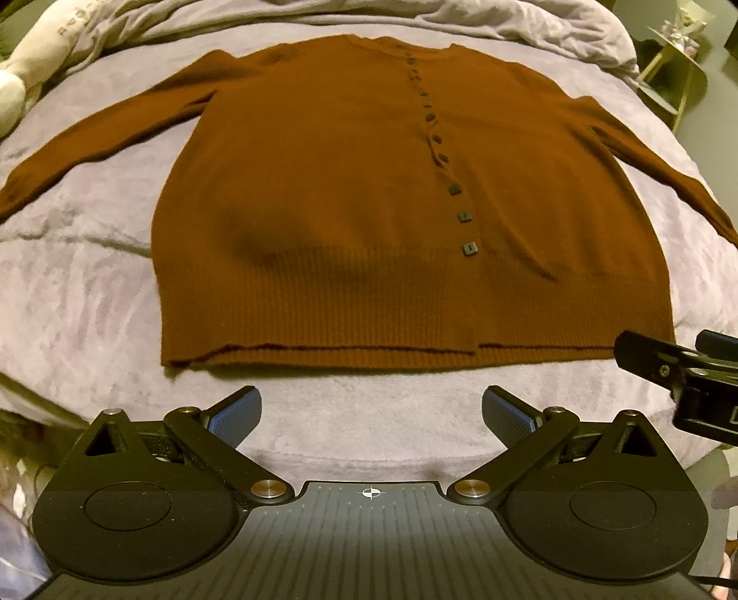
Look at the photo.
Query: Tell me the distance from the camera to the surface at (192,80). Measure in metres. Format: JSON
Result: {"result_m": 0.334}
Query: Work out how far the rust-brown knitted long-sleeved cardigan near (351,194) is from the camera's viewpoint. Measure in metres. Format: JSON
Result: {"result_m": 0.247}
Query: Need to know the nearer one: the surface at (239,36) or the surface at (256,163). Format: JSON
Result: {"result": "surface at (256,163)"}
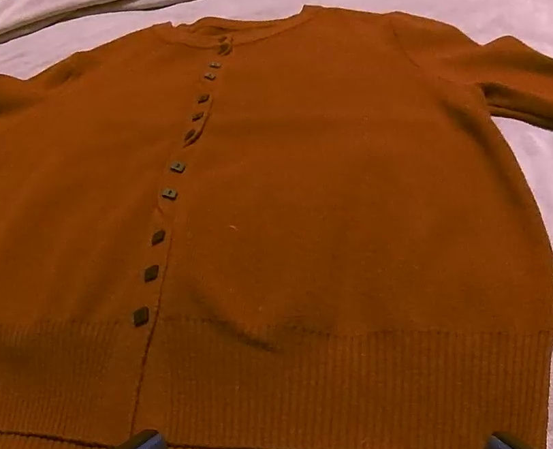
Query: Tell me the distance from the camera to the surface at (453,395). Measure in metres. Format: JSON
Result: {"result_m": 0.243}
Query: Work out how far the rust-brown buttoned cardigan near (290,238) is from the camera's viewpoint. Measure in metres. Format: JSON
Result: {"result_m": 0.323}
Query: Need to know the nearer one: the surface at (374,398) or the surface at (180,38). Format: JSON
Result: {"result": "surface at (374,398)"}
